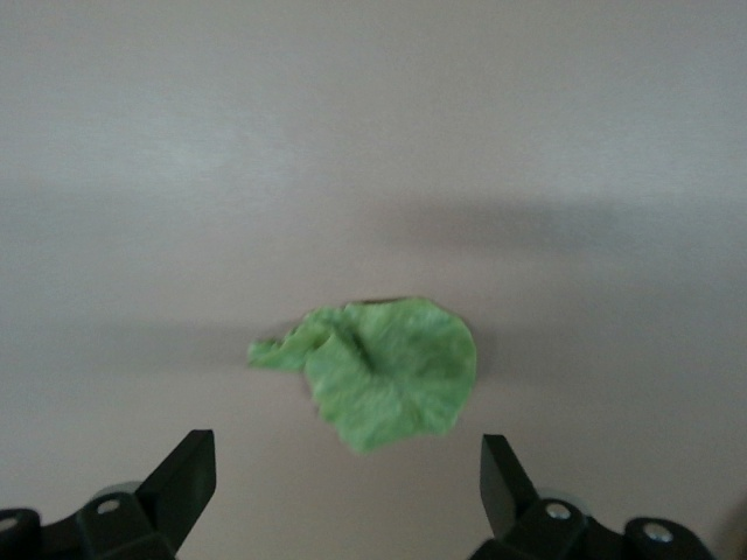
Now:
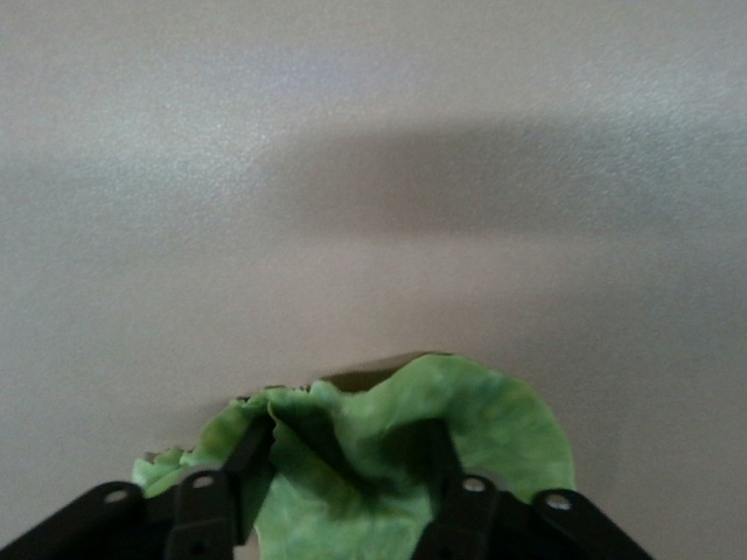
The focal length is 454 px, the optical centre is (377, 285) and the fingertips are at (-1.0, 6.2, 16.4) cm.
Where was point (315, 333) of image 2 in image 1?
[350, 282]
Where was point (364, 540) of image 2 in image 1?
[367, 387]
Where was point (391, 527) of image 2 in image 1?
[380, 381]
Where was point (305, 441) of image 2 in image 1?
[343, 341]
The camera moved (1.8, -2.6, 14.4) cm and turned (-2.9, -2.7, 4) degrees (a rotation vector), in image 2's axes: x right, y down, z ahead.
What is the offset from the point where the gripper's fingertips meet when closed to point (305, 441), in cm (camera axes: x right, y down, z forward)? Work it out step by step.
Match in image 1: (343, 341)
Lens distortion: small
Without the rotation = (343, 341) rotated by (2.9, 2.7, -4) degrees = (368, 319)
Shift in y = 319 - 441 = -122 px
Pixels from centre = 319 - 285 = 34 px
Depth = (focal length × move down - pixels from centre × move ahead) / shift = (454 × (-2.6) - 34 × 14.4) / (-122) = (-1180.4 - 489.6) / (-122) = -1670 / (-122) = 13.7 cm
Right of the camera = (x - centre x) × depth / focal length = (305 - 377) × 13.7 / 454 = -2.2 cm
Down from the camera = (y - centre y) × depth / focal length = (441 - 285) × 13.7 / 454 = 4.7 cm
From the fingertips = (right, down, depth) - fingertips = (-2.2, 4.7, 13.7) - (-1.0, 6.2, 16.4) = (-1.2, -1.5, -2.7) cm
Between the fingers? maybe
